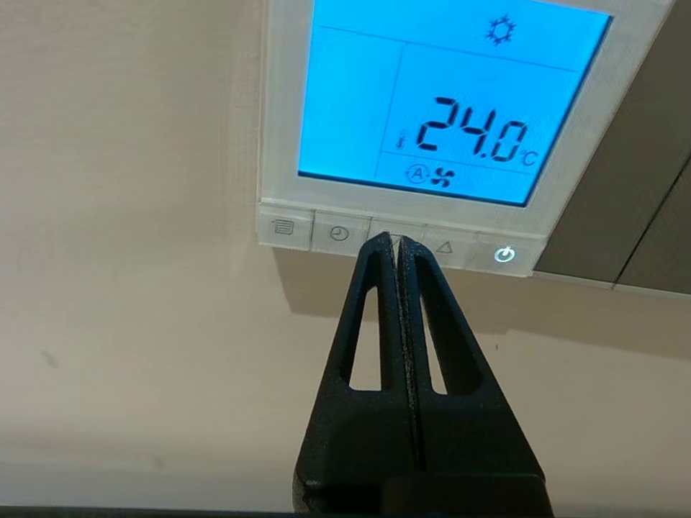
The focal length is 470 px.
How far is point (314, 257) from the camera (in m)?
0.16
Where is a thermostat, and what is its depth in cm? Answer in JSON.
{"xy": [440, 99], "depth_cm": 11.4}
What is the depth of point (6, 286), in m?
0.17
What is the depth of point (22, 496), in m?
0.28
